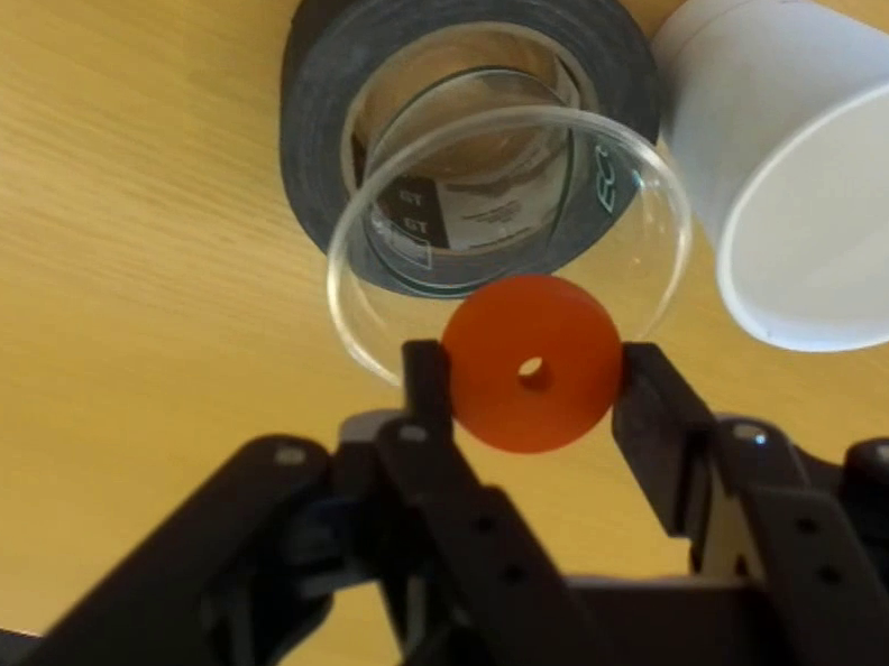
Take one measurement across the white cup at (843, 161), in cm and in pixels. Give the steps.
True span ≈ 8.9 cm
Endpoints: (777, 346), (888, 35)
Span in pixels = sqrt((888 - 777)^2 + (346 - 35)^2) = 330 px
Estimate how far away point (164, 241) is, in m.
0.33
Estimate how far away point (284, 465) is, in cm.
11.5
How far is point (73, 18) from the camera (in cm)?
26.9
